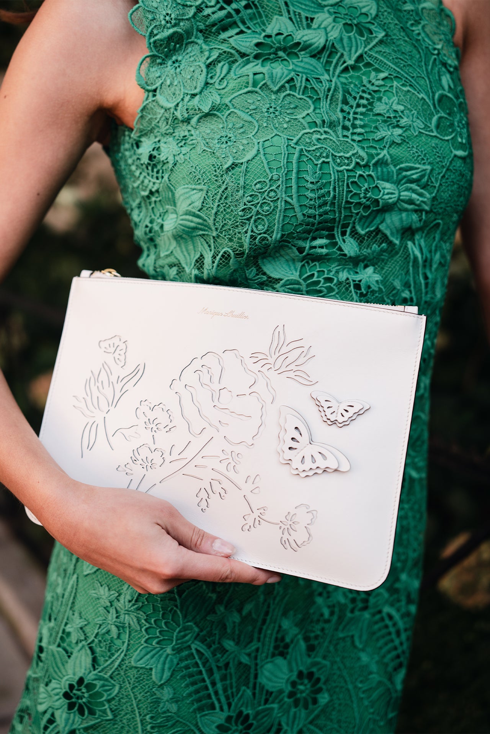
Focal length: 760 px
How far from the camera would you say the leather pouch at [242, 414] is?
Roughly 55.3 centimeters.
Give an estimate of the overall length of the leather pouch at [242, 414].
Roughly 26.4 centimeters.
